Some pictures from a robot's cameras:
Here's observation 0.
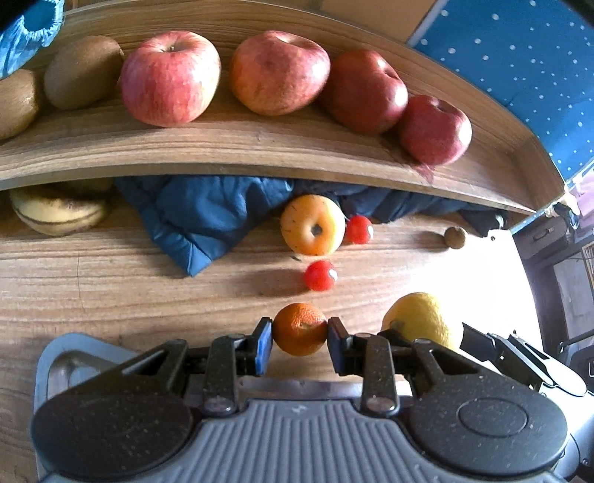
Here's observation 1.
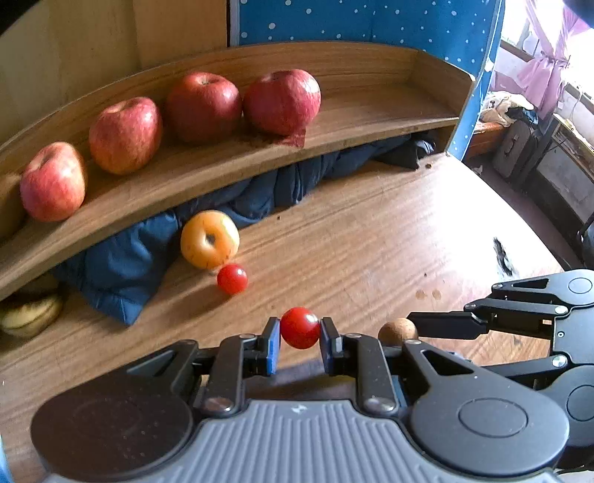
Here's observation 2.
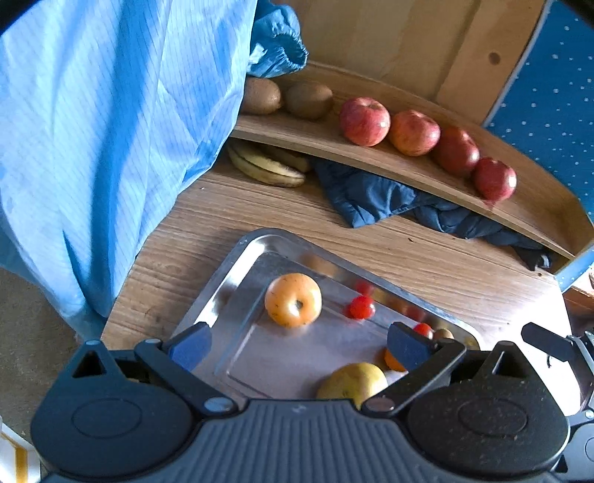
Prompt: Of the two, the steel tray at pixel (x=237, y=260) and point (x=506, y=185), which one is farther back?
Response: point (x=506, y=185)

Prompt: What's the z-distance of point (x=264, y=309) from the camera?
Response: 21.5 centimetres

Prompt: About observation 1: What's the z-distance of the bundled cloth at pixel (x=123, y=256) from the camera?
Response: 18.1 centimetres

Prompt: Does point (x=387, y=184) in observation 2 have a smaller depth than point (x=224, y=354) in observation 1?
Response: nope

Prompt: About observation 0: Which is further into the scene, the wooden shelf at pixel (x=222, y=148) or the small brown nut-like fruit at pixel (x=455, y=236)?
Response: the small brown nut-like fruit

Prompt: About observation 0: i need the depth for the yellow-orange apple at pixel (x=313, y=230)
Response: 19.1 centimetres

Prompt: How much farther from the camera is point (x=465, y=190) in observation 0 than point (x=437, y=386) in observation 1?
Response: 17.0 centimetres

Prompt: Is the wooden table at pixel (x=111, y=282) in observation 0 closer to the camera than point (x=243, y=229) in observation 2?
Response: yep

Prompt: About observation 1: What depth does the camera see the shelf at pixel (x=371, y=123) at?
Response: 25.7 centimetres

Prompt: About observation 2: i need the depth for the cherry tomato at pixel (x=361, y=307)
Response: 21.9 centimetres

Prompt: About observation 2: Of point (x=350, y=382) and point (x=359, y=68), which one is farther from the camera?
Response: point (x=359, y=68)

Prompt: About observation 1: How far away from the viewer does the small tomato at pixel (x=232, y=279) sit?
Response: 20.0 centimetres

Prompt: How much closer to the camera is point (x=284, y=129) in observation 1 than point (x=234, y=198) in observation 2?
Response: 6.5 centimetres

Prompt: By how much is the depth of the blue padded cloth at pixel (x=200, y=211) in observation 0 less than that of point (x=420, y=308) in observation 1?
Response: 4.7 centimetres

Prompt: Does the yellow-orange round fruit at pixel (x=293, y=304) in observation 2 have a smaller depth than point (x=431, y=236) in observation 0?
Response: yep

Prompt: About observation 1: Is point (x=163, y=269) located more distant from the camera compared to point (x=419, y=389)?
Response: yep

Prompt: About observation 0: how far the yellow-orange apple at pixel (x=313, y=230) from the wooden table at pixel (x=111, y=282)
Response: 15.0 centimetres

